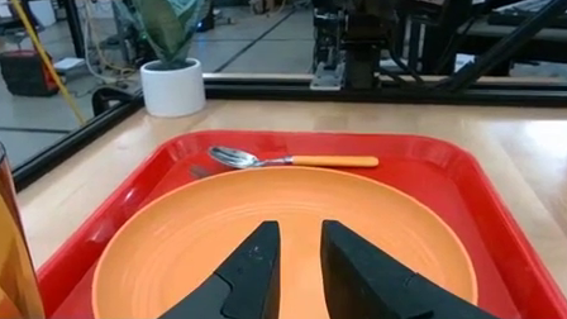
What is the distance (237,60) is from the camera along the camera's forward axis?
429.6cm

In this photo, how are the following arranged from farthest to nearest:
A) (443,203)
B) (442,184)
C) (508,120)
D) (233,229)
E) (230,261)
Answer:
(508,120), (442,184), (443,203), (233,229), (230,261)

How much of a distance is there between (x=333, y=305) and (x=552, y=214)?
369mm

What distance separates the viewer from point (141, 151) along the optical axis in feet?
1.74

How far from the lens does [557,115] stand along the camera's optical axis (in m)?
0.61

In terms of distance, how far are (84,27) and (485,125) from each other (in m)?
4.86

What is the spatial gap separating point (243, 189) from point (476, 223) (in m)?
0.21

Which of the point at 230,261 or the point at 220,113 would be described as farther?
the point at 220,113

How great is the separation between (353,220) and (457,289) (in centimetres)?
10.9

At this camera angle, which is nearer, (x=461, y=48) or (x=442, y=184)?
(x=442, y=184)

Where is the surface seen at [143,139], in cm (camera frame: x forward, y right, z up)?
(56.1, -19.5, 2.7)

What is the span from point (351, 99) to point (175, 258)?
0.45 m

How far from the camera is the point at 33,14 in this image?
172.71 inches

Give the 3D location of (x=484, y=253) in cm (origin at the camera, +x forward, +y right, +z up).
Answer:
(33.1, 15.9, -7.5)

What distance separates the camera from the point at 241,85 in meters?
0.73

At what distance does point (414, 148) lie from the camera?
483 millimetres

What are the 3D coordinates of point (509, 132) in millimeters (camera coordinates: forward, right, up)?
(557, 297, 35)

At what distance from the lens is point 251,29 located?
570.8 centimetres

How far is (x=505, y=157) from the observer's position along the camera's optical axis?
1.594ft

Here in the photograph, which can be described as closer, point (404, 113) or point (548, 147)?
point (548, 147)

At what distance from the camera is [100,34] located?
4600mm

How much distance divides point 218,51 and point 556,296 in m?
4.80

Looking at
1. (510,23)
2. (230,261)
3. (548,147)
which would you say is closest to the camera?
(230,261)
